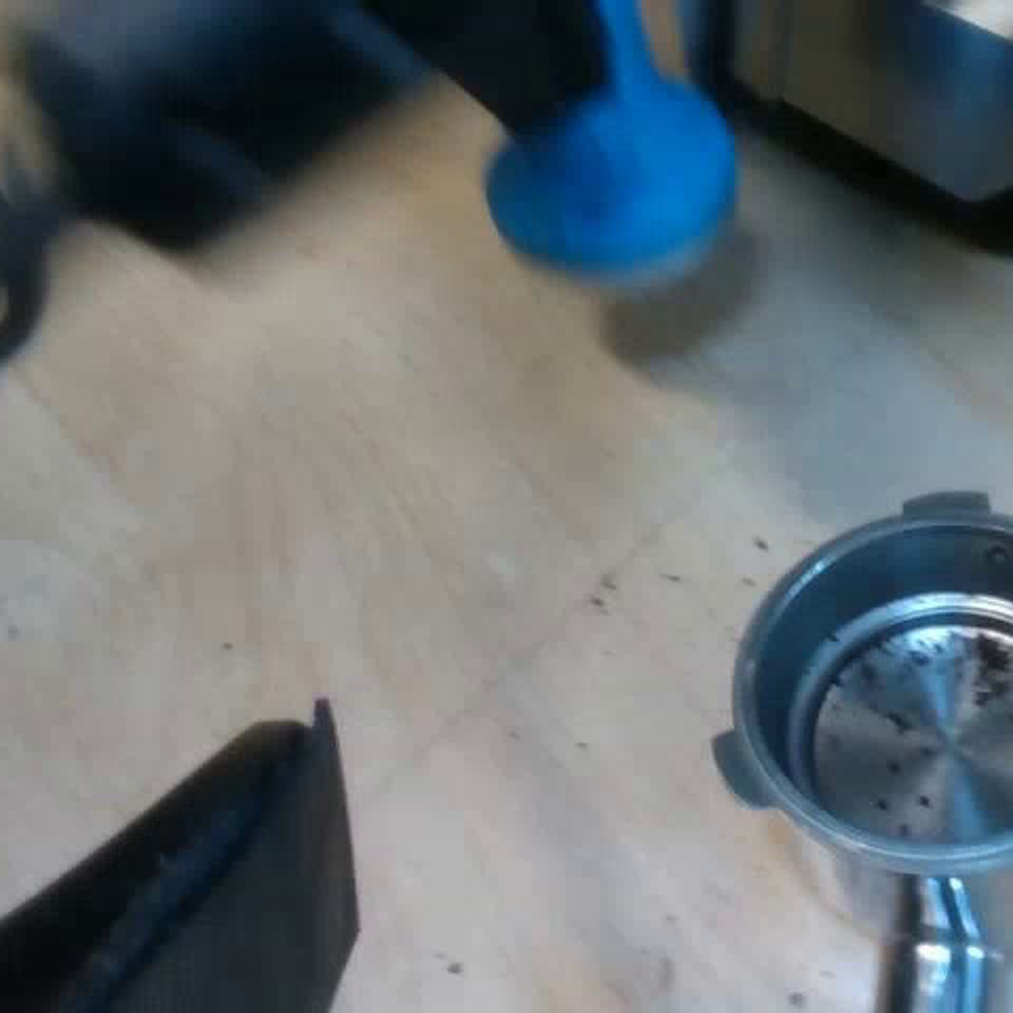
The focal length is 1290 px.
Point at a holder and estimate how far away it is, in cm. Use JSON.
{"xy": [940, 705], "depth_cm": 20.3}
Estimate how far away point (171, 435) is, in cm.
28.8
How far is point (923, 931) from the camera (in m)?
0.197
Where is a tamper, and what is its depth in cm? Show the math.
Location: (613, 157)
Edges: (559, 270), (678, 83)
Span in pixels = √((678 − 559)² + (270 − 83)²) = 222 px
Real span ≈ 4.2 cm
Depth = focal length × real span / span in pixels = 1290 × 4.2 / 222 = 24.4 cm
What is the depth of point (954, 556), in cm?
20.5
